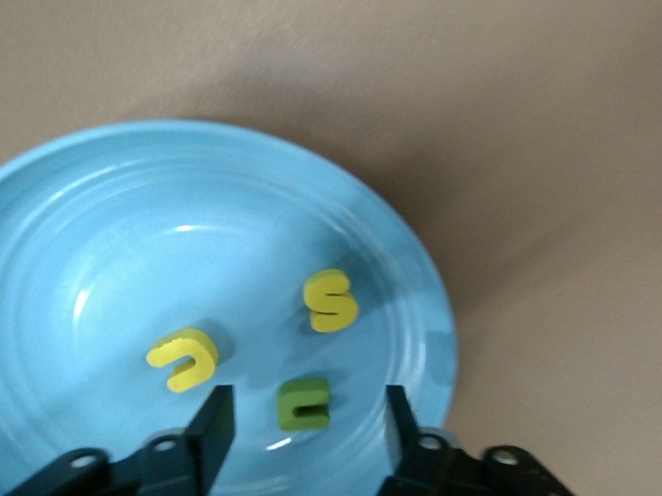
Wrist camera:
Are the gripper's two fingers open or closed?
The gripper's fingers are open, with a gap between them.

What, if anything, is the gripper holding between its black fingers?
Nothing

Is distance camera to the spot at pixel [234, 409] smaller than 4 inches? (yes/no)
no

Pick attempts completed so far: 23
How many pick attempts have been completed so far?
23 pick attempts have been completed so far.

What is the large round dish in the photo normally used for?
Serving or holding food

